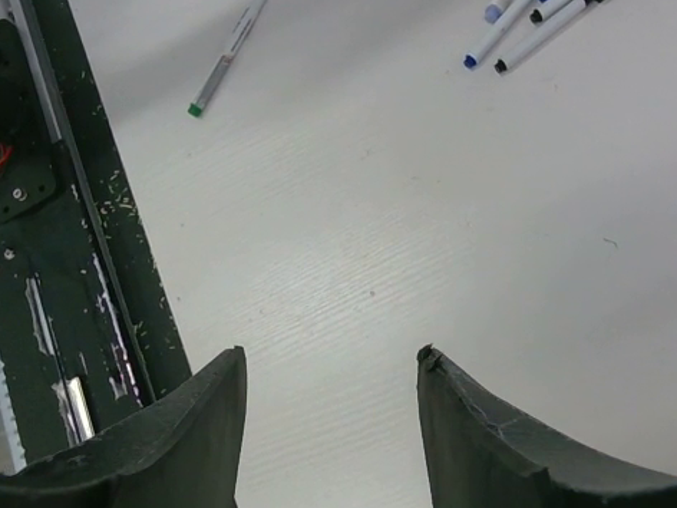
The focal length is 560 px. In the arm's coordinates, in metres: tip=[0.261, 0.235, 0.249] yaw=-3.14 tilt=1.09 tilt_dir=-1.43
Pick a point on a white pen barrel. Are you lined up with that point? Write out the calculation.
White pen barrel: pixel (570, 12)
Going straight down, the gripper lands at: (426, 380)
Offset right in the image ≈ 0.107 m
Offset up in the image ≈ 0.250 m
Image right, in the arm's axes = (cos(yaw), sin(yaw)) = (cos(-3.14), sin(-3.14)) = (-1.000, -0.002)
Image up, in the arm's axes = (-sin(yaw), cos(yaw)) = (0.002, -1.000)
Move = offset right × image right + offset up × image up = 0.107 × (-1.000, -0.002) + 0.250 × (0.002, -1.000) = (-0.106, -0.250) m
Target = tip + move = (0.261, 0.235) + (-0.106, -0.250) = (0.155, -0.015) m
Distance to move = √((-0.106)² + (-0.250)²) = 0.272 m
Lined up (within 0.02 m)? 0.272 ≥ 0.02, so no
